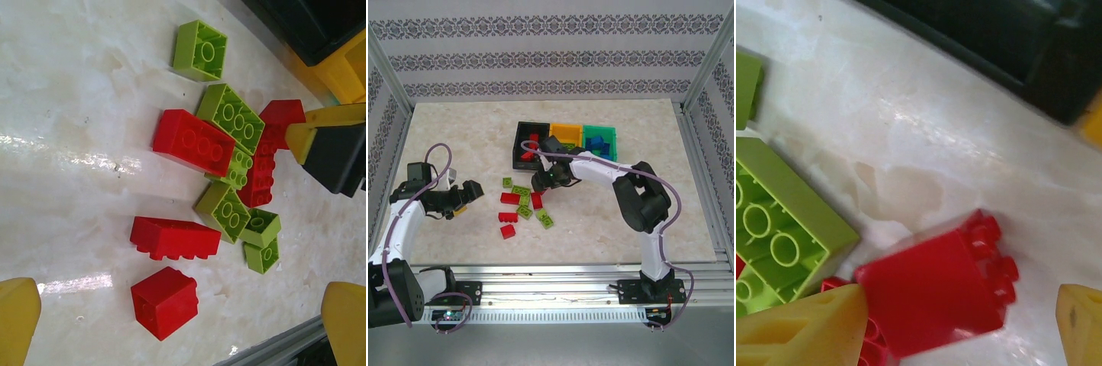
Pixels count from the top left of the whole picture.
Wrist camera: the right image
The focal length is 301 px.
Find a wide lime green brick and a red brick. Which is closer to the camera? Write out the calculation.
Wide lime green brick: pixel (773, 221), depth ≈ 11.3 cm
Red brick: pixel (933, 288), depth ≈ 9.3 cm
Compare the depths: 9.3 < 11.3
Closer to the camera: red brick
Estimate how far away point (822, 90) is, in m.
0.125
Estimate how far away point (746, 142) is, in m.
0.121
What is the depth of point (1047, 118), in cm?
10.4
